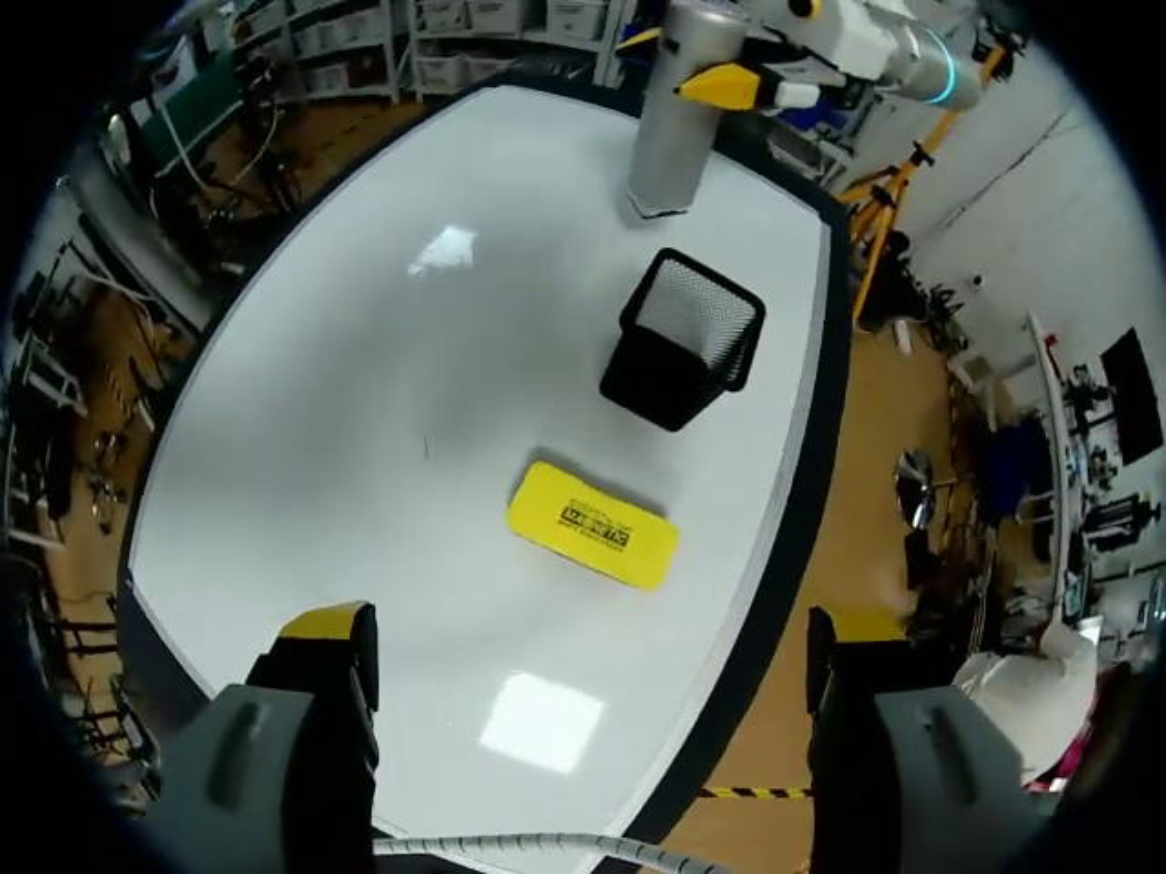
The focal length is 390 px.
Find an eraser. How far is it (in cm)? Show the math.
Pixel: (593, 521)
Edges: (516, 490), (669, 564)
Size in the image = √((669 - 516)² + (564 - 490)²) = 170 px
True size ≈ 11.0 cm
Depth = focal length · true size / size in the image = 390 · 11.0 / 170 = 25.2 cm
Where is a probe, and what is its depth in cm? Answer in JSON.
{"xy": [673, 128], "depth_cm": 18.5}
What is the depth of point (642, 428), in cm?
29.2
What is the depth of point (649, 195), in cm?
24.7
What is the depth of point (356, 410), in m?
0.262
